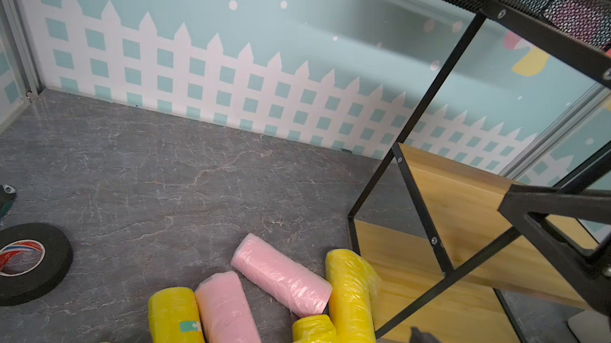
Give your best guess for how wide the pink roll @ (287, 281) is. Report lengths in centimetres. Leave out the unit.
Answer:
5.0
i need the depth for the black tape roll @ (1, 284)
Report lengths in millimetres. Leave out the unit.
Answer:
280
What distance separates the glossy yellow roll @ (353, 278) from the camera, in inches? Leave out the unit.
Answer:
14.6
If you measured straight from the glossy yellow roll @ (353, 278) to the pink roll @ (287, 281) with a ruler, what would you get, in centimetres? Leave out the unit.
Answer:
9.1
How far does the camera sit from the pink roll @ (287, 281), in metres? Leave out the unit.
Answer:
0.352
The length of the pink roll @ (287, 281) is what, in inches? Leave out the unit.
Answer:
5.2
